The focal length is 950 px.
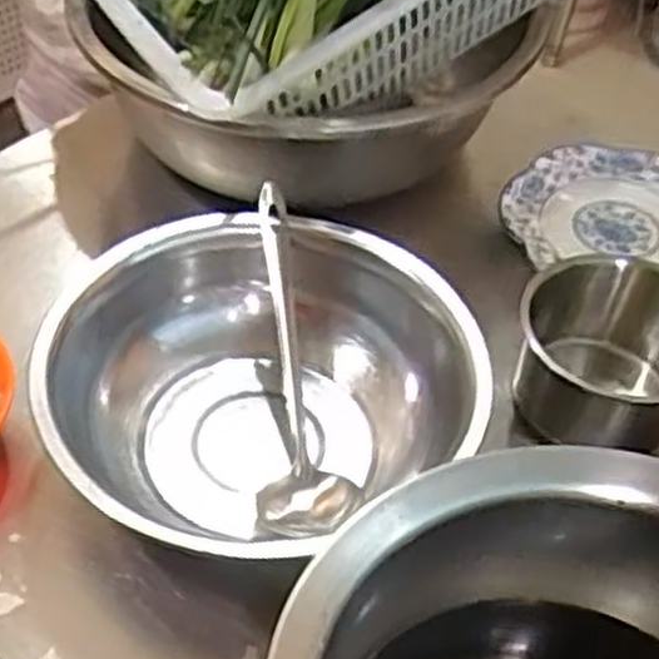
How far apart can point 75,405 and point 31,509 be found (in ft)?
0.26

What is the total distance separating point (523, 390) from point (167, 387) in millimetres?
260

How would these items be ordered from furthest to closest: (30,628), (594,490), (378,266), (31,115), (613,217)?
(31,115), (613,217), (378,266), (30,628), (594,490)

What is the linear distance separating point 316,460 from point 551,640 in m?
0.20

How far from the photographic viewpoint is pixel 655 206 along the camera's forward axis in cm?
84.4

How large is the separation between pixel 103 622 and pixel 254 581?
9.8cm

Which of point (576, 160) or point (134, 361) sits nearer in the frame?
point (134, 361)

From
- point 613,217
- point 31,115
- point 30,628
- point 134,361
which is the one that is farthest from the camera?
point 31,115

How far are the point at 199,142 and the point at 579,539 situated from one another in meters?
0.45

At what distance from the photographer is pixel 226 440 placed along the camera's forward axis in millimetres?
656

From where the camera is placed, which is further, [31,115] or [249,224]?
[31,115]

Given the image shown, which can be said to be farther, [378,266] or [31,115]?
[31,115]

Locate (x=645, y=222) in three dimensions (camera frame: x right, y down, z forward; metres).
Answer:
(0.258, -0.083, 0.836)

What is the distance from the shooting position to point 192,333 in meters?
0.69

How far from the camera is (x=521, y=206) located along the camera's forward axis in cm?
83.1

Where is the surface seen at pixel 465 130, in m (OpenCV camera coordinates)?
(0.106, -0.155, 0.814)

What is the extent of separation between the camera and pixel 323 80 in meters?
0.74

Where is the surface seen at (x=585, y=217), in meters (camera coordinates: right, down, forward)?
(0.209, -0.088, 0.834)

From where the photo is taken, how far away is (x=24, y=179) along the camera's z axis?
2.905 ft

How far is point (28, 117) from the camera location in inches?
49.26

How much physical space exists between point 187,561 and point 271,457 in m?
0.10

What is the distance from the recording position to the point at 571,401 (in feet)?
2.29

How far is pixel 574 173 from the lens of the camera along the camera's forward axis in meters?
0.88
